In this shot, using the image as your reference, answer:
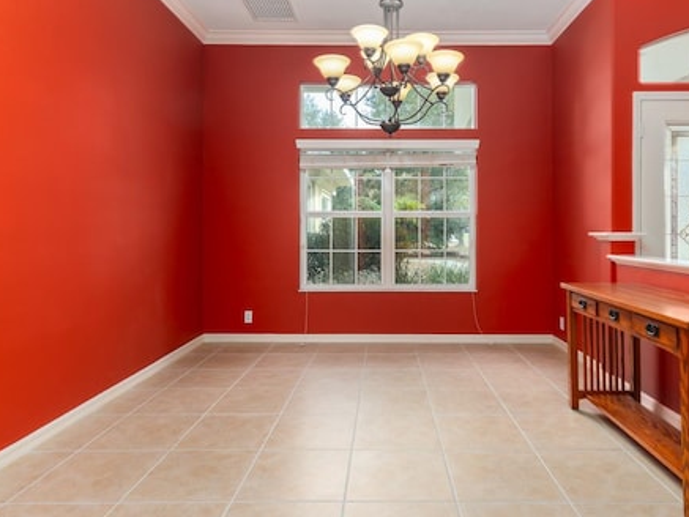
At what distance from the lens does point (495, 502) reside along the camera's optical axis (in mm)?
1974

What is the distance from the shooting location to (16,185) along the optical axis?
2.54 m

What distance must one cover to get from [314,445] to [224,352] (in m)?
2.33

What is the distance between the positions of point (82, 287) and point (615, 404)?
3.27m

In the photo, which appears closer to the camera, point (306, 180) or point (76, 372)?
point (76, 372)

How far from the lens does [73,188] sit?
9.80ft

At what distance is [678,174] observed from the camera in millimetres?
3391

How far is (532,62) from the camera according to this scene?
15.6 ft

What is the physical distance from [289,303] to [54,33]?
2.97m

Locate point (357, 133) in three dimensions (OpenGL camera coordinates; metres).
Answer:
(0.14, 1.26, -4.90)

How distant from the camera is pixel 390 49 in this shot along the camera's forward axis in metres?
2.46

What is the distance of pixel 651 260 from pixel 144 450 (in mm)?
3066

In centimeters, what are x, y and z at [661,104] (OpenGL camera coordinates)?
(233, 113, -339)

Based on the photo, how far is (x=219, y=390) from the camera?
142 inches

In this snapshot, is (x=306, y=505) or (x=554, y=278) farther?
(x=554, y=278)

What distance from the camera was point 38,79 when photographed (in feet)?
8.85

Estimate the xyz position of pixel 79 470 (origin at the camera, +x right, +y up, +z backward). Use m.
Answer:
(-1.24, -1.01, -2.40)

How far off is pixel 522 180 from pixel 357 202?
66.8 inches

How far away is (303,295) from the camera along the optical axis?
5011mm

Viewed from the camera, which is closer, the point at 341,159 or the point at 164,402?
the point at 164,402

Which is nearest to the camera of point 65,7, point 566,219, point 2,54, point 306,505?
point 306,505

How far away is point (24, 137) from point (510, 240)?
4.00 metres

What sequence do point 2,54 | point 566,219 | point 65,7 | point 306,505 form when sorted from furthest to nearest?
point 566,219 → point 65,7 → point 2,54 → point 306,505
